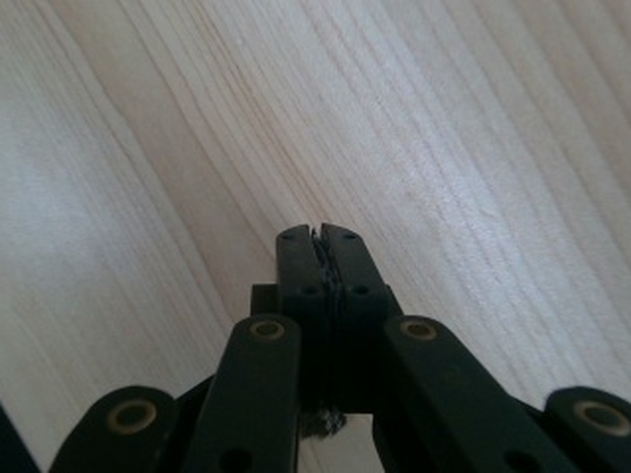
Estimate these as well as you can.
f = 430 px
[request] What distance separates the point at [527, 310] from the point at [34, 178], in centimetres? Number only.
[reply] 16.7
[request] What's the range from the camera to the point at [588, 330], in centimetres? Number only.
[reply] 13.9
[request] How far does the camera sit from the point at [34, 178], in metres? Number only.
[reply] 0.137
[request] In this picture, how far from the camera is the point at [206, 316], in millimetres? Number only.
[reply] 140
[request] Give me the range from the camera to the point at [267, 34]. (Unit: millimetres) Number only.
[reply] 134
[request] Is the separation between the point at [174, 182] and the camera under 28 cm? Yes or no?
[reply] Yes.
